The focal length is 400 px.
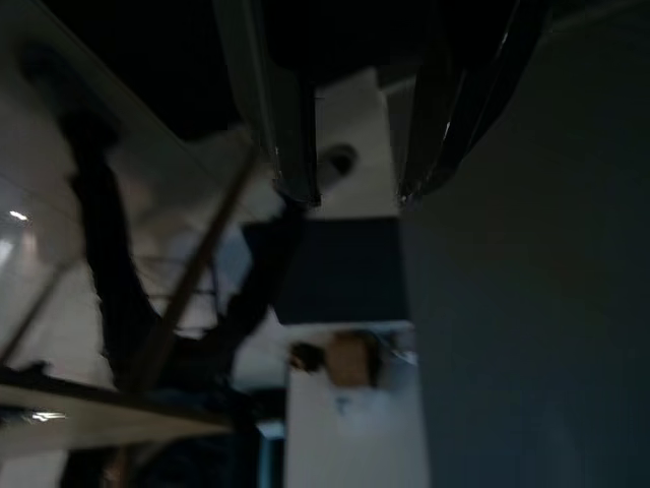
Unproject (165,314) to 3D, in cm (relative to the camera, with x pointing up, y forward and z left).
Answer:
(-12.8, 78.5, 30.4)

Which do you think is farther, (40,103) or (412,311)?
(40,103)

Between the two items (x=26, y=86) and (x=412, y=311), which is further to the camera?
(x=26, y=86)

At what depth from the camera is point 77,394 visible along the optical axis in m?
0.550

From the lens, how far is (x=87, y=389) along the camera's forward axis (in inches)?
22.21

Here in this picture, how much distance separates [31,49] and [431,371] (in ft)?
3.343

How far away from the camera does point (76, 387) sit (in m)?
0.553

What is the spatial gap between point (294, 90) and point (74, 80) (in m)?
1.045

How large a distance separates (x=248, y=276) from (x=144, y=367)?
0.467 m

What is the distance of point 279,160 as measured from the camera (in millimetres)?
83

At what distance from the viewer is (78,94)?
2.976 feet

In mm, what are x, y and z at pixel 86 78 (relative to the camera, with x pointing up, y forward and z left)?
(381, 907, 528)

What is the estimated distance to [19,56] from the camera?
87.3 cm

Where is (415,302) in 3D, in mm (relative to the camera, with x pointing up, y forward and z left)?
(-79, 597, -138)

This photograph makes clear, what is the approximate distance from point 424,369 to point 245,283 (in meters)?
0.718

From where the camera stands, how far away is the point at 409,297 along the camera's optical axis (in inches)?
23.84

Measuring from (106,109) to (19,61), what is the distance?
18.4 centimetres

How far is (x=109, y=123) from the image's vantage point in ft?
3.242

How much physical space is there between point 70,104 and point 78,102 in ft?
0.057

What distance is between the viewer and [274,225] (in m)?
1.168
